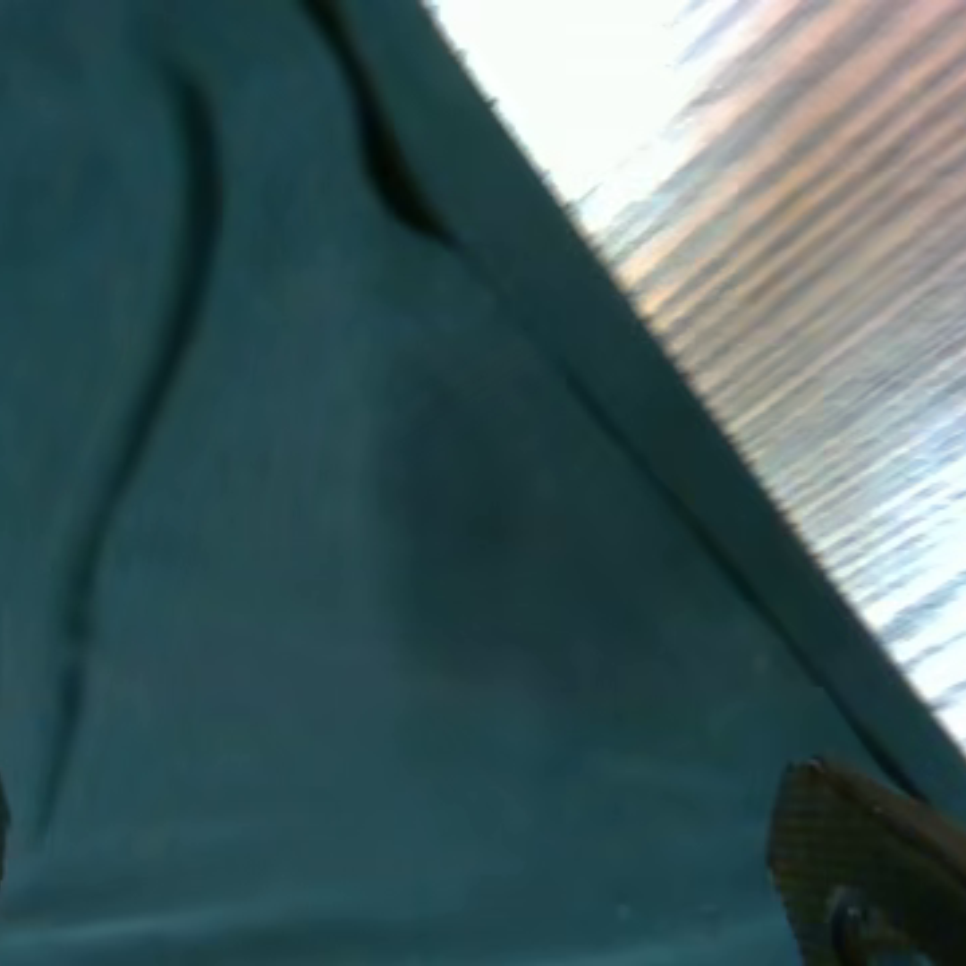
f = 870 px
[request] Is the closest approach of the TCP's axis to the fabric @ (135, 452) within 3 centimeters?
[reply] Nope.
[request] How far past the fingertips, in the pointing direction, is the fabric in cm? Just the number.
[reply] 11.8
